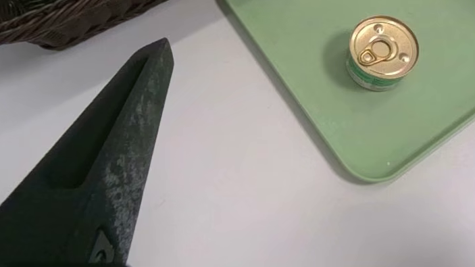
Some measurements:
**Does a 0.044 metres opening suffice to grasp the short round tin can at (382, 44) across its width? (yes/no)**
No.

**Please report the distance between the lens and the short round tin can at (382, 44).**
0.405 metres.

